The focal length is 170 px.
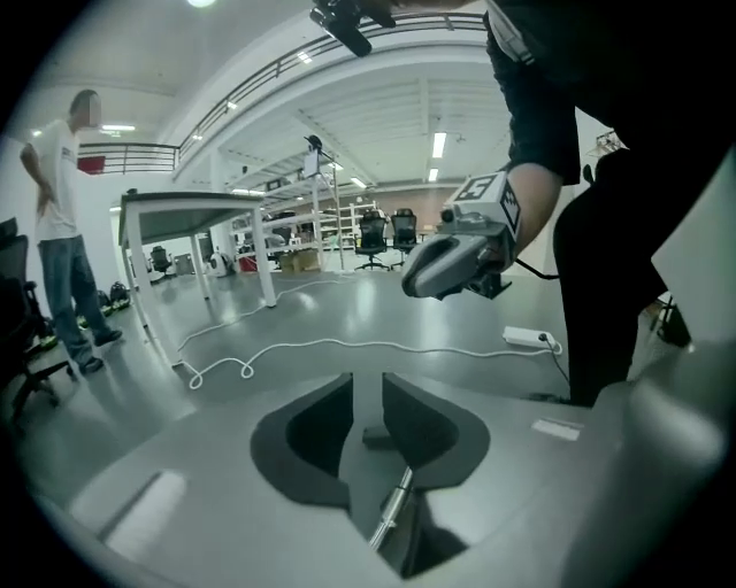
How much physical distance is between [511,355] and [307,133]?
4309 mm

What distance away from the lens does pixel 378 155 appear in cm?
384.4

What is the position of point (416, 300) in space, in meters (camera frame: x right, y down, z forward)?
(0.348, 0.067, 1.188)

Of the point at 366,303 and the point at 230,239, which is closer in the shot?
the point at 366,303

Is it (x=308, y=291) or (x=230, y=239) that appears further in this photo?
(x=230, y=239)

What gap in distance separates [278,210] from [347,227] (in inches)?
124.36

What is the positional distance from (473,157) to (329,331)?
5.399m

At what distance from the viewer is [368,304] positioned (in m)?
1.175

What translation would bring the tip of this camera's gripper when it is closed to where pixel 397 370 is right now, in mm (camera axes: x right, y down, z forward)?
(102, 240, 488)

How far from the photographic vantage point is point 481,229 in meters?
0.170

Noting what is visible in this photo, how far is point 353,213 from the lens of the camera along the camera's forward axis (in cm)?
538.0

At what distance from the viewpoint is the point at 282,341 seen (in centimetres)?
80.0

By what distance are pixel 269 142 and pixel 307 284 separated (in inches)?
134.06

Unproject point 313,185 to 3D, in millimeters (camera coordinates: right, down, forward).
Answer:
(-670, -1316, 1909)

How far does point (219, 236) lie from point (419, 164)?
5286mm

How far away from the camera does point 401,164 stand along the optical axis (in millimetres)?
4343

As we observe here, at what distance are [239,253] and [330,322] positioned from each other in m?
2.970

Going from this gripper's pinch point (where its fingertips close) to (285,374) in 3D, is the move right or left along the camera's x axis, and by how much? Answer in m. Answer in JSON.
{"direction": "left", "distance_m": 0.320}

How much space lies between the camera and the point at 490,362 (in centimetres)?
56.6

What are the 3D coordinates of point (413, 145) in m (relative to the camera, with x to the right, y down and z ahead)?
(1.066, -3.379, 3.234)

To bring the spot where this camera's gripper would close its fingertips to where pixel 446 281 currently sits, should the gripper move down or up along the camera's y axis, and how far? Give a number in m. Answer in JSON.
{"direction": "up", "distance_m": 0.062}

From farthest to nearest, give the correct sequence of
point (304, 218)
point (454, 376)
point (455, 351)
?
point (304, 218), point (455, 351), point (454, 376)

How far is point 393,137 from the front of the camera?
2.963 m

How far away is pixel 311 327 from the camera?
0.926m

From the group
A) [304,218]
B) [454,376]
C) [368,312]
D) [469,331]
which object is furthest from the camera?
[304,218]

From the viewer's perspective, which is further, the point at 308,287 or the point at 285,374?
the point at 308,287

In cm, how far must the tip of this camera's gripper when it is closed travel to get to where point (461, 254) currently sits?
12.7
